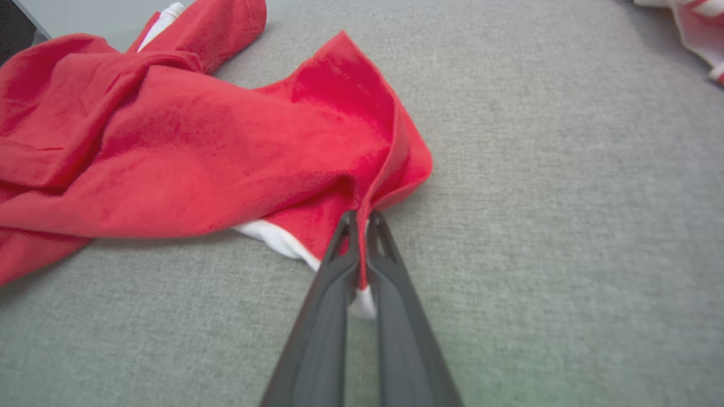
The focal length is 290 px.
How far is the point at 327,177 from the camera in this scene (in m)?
0.098

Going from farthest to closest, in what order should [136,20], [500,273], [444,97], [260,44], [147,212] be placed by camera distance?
[136,20]
[260,44]
[444,97]
[147,212]
[500,273]

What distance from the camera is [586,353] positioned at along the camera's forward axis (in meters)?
0.077

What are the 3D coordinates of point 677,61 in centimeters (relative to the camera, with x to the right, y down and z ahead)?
(16.0, -7.2, 13.4)

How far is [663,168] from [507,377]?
9.9cm

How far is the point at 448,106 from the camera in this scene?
5.49 inches

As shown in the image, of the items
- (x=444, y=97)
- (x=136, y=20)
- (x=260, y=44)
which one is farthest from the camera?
(x=136, y=20)

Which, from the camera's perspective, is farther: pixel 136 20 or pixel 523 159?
pixel 136 20

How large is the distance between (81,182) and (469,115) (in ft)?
0.587

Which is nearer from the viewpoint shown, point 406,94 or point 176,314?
point 176,314

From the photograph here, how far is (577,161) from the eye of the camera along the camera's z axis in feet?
0.360

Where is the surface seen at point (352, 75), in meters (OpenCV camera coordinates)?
(-0.004, -0.056, 0.123)

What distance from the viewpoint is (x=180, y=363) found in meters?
0.095

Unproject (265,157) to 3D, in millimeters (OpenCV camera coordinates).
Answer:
(-35, -17, 105)

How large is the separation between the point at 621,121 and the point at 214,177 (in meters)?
0.171

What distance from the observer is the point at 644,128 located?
0.373 ft

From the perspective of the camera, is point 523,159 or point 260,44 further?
point 260,44

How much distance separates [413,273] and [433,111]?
8.3 centimetres

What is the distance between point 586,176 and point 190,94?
0.524 ft

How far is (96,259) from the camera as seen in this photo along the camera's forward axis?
0.426 feet

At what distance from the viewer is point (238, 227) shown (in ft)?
0.373

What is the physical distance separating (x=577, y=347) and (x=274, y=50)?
241mm

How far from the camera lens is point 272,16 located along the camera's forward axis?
26.2cm
